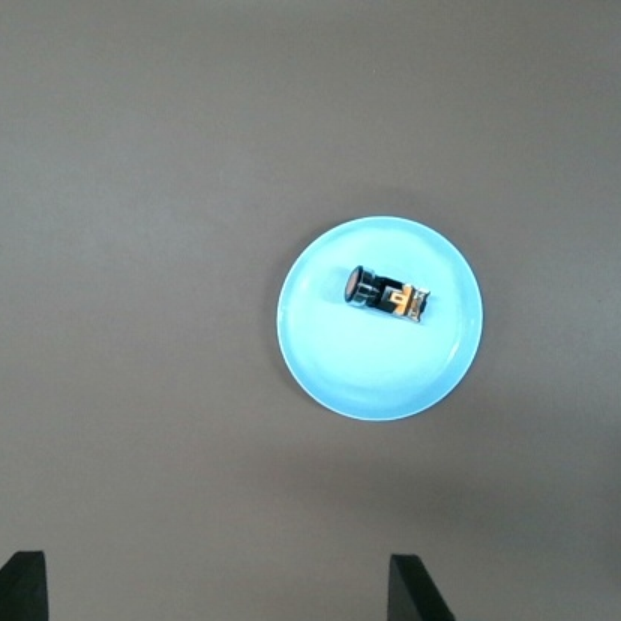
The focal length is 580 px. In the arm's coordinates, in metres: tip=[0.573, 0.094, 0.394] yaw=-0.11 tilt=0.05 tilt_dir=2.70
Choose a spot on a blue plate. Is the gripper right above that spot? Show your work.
Blue plate: at (366, 363)
Spot straight below the gripper: (265, 401)
Offset right in the picture ≈ 0.096 m
Offset up in the picture ≈ 0.036 m
Picture right, in the arm's axes = (cos(yaw), sin(yaw)) = (cos(-0.11), sin(-0.11)) = (0.994, -0.110)
Picture up, in the arm's axes = (-sin(yaw), cos(yaw)) = (0.110, 0.994)
Move = offset right × picture right + offset up × picture up = 0.096 × (0.994, -0.110) + 0.036 × (0.110, 0.994) = (0.099, 0.025) m
New position = tip + move = (0.573, 0.094) + (0.099, 0.025) = (0.672, 0.119) m
Length of the move = √(0.099² + 0.025²) = 0.102 m
Lined up (within 0.02 m)? 0.102 ≥ 0.02, so no
